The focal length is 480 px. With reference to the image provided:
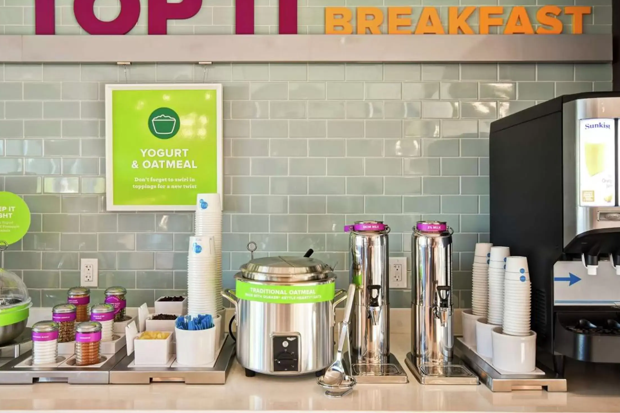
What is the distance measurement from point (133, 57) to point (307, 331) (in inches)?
53.3

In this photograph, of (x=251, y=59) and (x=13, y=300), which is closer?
(x=13, y=300)

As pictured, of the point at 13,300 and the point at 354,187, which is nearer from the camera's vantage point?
the point at 13,300

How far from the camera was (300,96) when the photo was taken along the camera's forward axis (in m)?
2.07

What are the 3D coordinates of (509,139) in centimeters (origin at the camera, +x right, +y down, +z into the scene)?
(72, -24, 177)

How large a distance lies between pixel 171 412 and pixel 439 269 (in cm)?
94

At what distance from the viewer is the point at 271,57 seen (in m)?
2.03

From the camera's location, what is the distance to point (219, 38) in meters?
2.01

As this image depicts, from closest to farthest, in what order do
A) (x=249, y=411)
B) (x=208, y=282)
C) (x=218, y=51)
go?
(x=249, y=411) → (x=208, y=282) → (x=218, y=51)

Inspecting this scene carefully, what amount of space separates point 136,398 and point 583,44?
7.10 ft

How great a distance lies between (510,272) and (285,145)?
3.36 feet

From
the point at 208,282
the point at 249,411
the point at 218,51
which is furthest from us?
the point at 218,51

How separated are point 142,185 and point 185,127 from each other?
31cm

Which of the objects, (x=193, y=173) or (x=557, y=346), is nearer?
(x=557, y=346)

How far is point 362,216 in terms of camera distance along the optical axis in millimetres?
2094

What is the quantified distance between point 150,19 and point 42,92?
0.56 metres

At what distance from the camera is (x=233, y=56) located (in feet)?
6.63

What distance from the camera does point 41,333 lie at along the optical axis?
1.52 m

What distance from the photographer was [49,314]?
2018 millimetres

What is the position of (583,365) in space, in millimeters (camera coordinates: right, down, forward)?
(922, 539, 1685)

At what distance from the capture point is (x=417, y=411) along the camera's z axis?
4.34 ft

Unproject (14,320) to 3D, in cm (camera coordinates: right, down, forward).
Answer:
(-104, 40, 165)

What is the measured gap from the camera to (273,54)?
6.66ft
